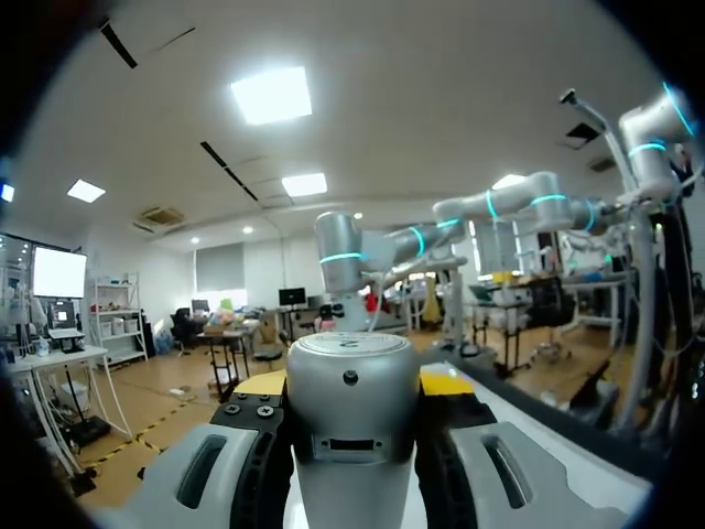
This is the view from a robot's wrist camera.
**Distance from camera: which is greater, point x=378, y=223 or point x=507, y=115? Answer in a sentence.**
Of point x=378, y=223 and point x=507, y=115, the one farther from the camera is point x=378, y=223.

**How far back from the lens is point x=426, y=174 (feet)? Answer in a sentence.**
Seen from the camera, point x=426, y=174 lies at a depth of 10.8 ft.

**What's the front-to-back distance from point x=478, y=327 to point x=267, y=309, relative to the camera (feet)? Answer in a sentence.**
The depth of point x=267, y=309 minus the depth of point x=478, y=327 comes out to 7.2 ft.

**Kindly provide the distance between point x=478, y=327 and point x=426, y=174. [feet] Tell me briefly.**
Straight-line distance, point x=478, y=327 to point x=426, y=174: 7.7 ft.

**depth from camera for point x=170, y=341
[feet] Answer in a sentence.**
The depth of point x=170, y=341 is 12.7 ft.

